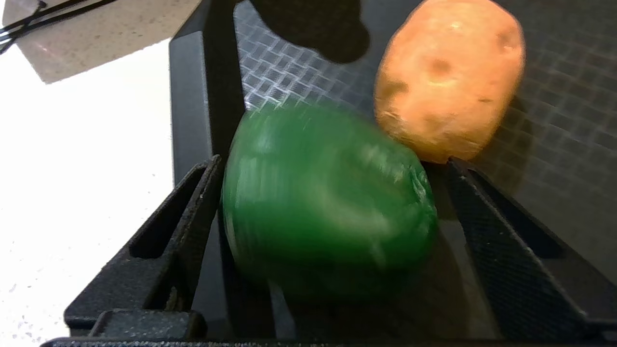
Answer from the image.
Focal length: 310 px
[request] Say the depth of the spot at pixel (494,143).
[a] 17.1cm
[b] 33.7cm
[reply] [a]
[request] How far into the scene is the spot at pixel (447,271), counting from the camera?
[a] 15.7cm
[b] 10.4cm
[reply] [a]
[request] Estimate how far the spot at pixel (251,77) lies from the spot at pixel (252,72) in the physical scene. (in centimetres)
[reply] 0.4cm
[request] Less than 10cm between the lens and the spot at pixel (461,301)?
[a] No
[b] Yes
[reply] [a]
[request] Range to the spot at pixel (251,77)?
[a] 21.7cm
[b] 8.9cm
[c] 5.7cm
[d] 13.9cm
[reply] [a]
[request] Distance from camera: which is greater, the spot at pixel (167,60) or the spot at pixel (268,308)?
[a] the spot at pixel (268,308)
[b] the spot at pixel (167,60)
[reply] [b]
